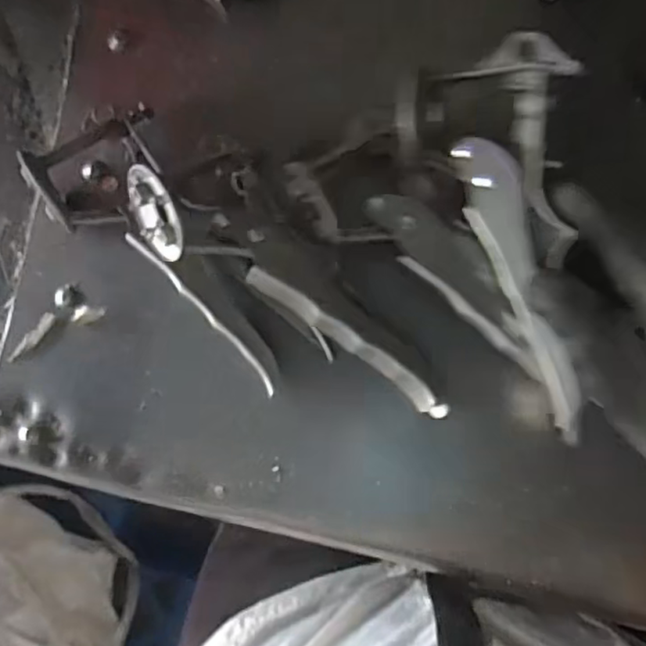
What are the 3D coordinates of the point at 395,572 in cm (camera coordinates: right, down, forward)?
(4.6, 16.1, 39.4)

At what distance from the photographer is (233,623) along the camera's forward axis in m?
0.392

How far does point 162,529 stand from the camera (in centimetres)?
99.3

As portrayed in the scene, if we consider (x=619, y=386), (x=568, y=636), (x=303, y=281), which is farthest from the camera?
(x=568, y=636)

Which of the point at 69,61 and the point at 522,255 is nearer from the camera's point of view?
the point at 522,255

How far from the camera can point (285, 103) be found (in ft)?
1.060

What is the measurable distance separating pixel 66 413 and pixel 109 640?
743 mm

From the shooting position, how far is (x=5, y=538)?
883 mm

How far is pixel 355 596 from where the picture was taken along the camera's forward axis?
1.253 ft

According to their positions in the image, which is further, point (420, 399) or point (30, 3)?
point (30, 3)

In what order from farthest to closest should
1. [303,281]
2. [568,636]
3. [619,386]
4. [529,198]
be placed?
[568,636], [303,281], [529,198], [619,386]

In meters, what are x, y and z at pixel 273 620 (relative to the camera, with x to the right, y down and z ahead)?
(-0.031, 0.187, 0.383)

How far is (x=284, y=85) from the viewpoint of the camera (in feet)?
1.068

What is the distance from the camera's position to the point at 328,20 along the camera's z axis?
13.04 inches

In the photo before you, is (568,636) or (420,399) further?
(568,636)

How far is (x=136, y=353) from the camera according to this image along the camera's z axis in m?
0.318

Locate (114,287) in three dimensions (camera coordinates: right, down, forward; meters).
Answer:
(-0.107, -0.017, 0.320)

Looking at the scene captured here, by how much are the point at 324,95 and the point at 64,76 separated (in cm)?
13.8

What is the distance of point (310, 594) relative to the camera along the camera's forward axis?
0.393 metres

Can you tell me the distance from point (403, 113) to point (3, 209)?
0.705ft

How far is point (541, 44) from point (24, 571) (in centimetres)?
91.1

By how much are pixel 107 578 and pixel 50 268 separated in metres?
0.782
